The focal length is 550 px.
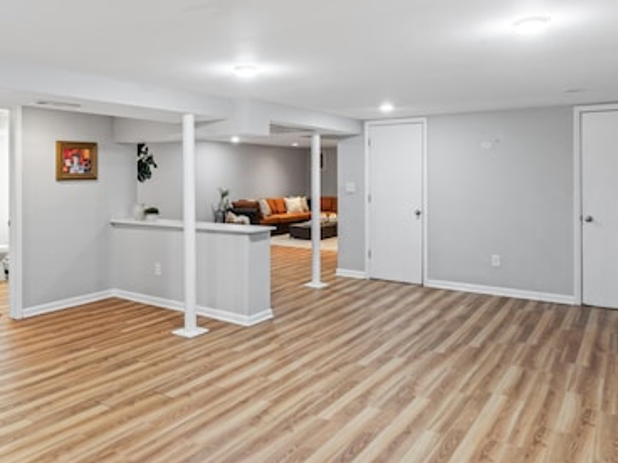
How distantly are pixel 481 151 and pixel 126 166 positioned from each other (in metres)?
4.13

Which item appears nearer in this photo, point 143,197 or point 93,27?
point 93,27

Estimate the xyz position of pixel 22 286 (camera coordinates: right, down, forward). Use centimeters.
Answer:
(-274, 52, 512)

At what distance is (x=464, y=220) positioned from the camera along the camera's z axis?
22.0 ft

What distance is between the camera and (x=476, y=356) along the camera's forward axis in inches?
173

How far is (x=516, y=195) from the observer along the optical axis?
20.8ft

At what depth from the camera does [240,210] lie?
10.7 meters

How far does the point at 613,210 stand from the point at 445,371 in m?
3.06

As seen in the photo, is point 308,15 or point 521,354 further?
point 521,354

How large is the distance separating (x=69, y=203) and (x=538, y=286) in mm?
5143

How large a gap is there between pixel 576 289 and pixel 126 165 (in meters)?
5.11

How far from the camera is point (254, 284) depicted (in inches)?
203

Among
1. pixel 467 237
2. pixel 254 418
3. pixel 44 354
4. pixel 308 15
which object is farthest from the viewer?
pixel 467 237

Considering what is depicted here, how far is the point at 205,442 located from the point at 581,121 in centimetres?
505

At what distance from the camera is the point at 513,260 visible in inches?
254

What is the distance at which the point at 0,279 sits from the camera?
22.4 ft

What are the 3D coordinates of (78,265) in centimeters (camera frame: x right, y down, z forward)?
(-244, 36, 569)

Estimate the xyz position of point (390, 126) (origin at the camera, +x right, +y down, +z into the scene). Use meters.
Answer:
(1.04, -1.37, 7.12)

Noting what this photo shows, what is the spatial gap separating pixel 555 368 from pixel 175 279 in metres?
3.48

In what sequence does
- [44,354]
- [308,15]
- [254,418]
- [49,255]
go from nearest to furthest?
[308,15]
[254,418]
[44,354]
[49,255]

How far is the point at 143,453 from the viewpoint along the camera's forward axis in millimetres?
2765

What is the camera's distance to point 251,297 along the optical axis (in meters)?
5.12

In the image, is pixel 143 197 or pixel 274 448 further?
pixel 143 197
